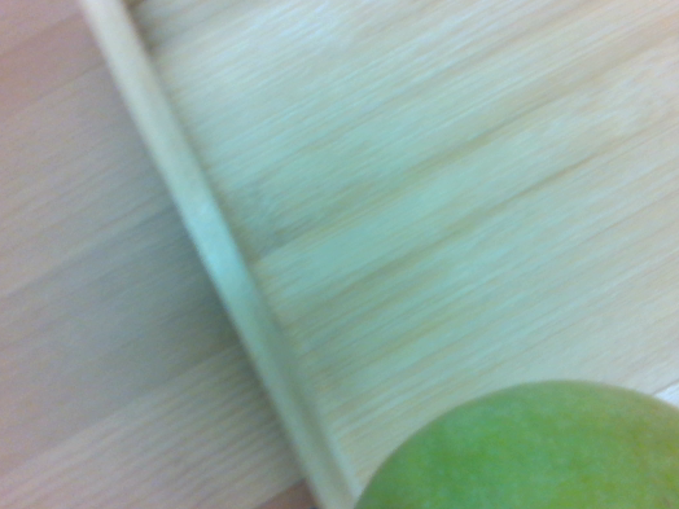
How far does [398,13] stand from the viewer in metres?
0.21

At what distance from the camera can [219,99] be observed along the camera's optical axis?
20.3 cm

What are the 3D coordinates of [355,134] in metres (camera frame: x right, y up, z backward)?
(0.004, 0.032, -0.205)

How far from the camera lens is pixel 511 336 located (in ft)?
0.67

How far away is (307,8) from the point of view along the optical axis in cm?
20.5

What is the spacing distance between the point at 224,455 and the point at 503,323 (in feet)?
0.26

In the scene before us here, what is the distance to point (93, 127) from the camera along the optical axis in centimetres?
20.8

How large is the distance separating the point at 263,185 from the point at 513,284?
0.07m

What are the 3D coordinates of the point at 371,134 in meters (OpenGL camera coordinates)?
(0.008, 0.032, -0.205)

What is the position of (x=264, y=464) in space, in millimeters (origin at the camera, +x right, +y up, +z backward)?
(-19, -54, -204)

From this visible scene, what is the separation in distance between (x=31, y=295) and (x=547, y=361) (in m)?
0.13

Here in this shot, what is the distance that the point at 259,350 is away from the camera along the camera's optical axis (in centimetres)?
18.7

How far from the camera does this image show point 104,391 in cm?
20.3

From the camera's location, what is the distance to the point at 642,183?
0.681ft

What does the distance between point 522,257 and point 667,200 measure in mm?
41

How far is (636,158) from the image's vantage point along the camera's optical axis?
0.681 feet

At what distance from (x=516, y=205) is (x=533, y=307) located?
0.03 metres

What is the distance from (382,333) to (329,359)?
0.050ft
